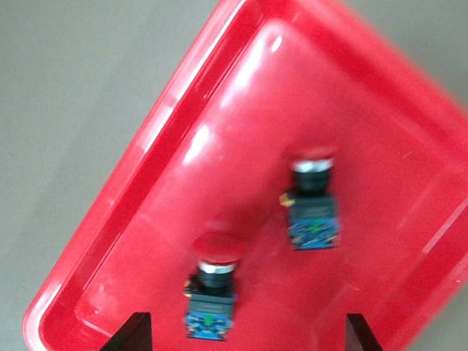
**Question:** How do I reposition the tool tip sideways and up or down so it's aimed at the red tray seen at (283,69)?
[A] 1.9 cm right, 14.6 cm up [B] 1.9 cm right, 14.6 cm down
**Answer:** [A]

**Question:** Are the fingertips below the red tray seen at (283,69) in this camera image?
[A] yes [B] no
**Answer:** [A]

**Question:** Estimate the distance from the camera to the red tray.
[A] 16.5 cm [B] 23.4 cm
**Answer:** [B]

